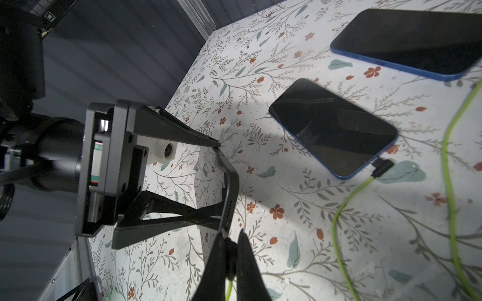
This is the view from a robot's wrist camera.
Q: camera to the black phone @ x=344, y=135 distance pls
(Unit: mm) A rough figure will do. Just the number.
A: 193
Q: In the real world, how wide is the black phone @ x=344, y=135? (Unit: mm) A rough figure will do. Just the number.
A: 73
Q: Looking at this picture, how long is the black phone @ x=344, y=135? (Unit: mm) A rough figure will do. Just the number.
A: 148
